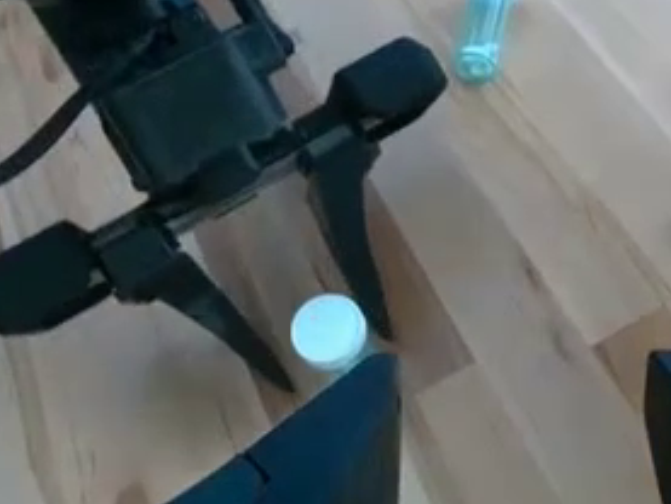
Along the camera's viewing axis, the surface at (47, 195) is 429 mm out.
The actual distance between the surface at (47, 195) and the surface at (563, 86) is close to 269 mm.
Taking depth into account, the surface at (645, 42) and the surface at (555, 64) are 48 mm apart.
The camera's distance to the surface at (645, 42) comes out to 386 mm.
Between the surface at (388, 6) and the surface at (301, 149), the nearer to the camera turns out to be the surface at (301, 149).
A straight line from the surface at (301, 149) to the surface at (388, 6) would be 166 mm long.
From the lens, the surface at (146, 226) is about 290 mm away.
